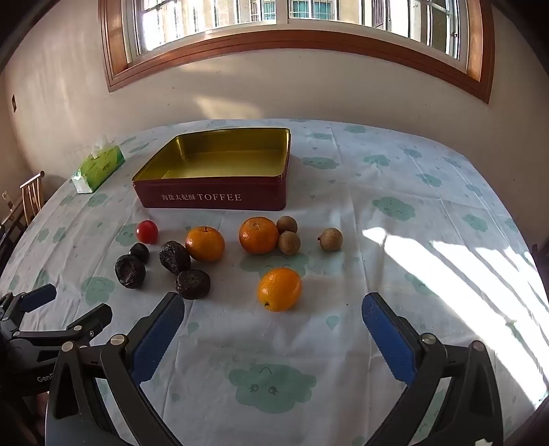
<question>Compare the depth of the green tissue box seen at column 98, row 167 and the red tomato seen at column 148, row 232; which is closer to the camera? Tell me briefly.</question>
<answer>The red tomato is in front.</answer>
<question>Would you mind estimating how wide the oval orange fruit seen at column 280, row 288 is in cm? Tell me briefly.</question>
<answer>3.8 centimetres or so.</answer>
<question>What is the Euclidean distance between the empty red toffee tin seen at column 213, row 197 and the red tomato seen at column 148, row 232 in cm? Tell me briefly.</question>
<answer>Roughly 9.6 centimetres in a straight line.</answer>
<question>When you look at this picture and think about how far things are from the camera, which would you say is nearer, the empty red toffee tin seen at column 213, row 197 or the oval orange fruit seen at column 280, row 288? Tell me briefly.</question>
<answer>That's the oval orange fruit.</answer>
